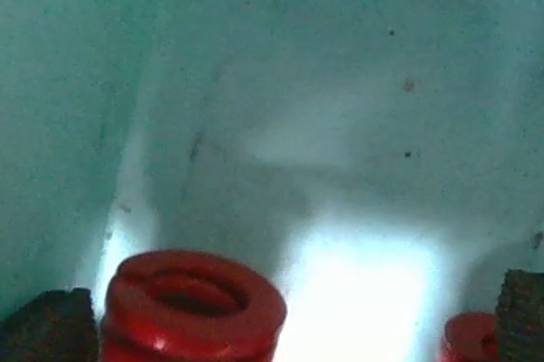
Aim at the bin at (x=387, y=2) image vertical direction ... Up
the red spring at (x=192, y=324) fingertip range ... 14mm
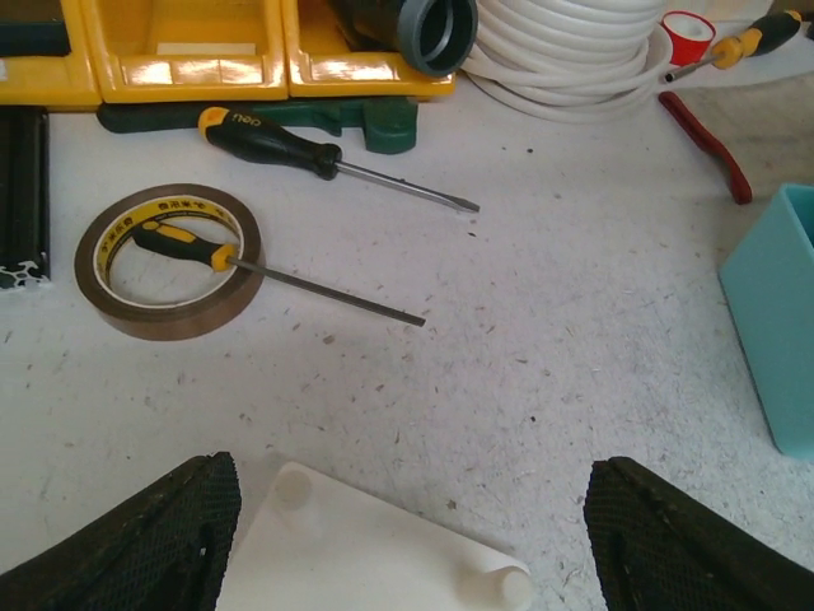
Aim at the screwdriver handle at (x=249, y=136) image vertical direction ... Up
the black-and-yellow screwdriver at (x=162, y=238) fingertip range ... 254mm
